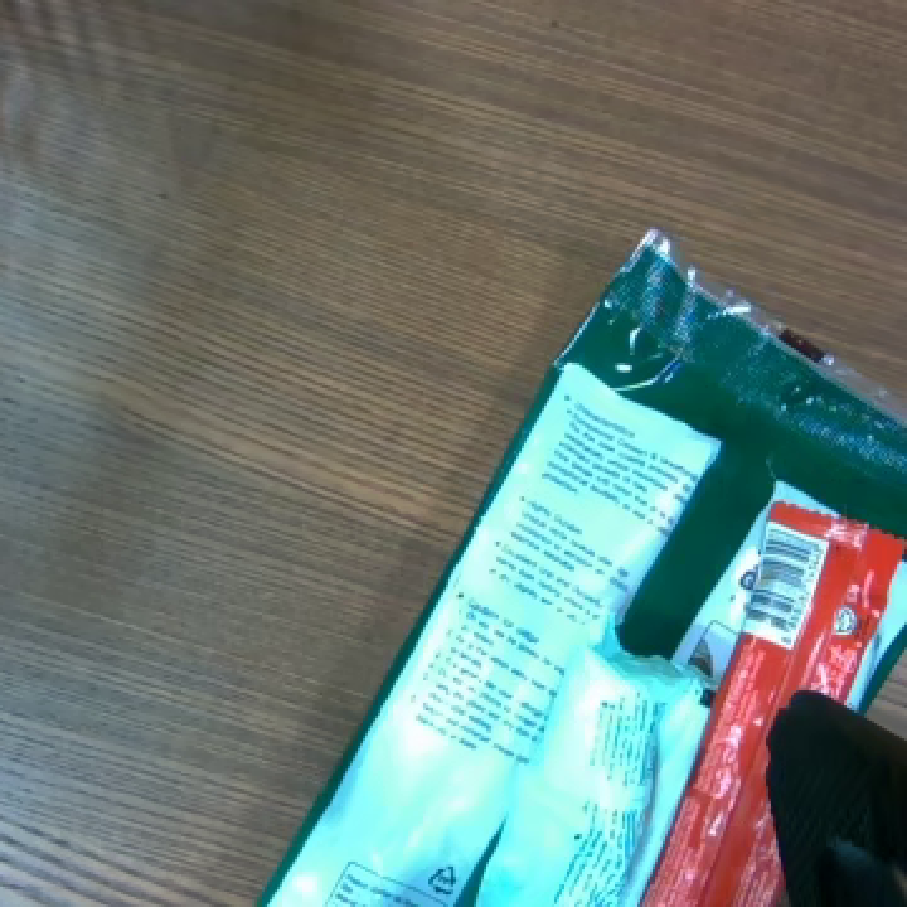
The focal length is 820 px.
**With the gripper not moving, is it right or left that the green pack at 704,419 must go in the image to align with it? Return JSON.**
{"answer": "left"}

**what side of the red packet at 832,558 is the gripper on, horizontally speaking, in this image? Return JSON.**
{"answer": "left"}

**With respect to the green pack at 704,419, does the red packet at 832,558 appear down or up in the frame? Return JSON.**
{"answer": "down"}

